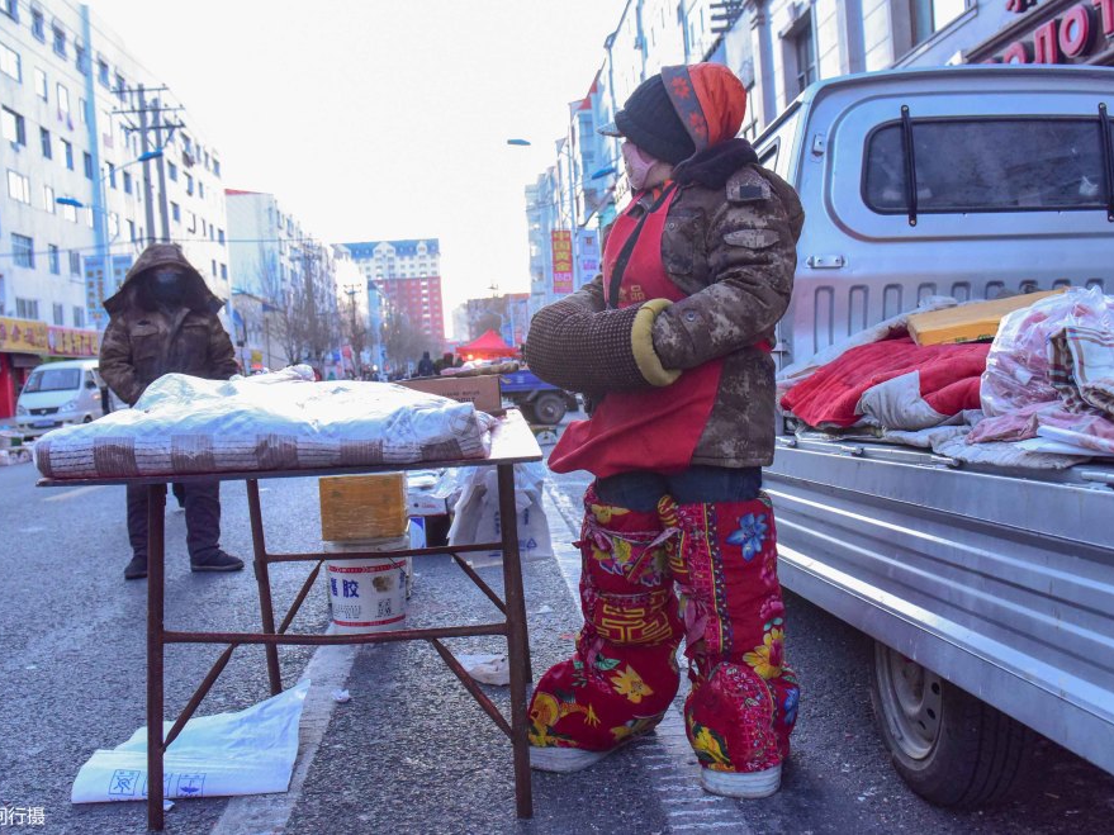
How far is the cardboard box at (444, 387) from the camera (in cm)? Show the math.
Endpoints: (399, 384), (499, 384)
Real size ≈ 31.4 cm
Size in pixels = 499 − 399 = 100 px
Focal length ≈ 950 px
Distance = focal length × real size ÷ size in pixels = 950 × 31.4 ÷ 100 = 298.3 cm
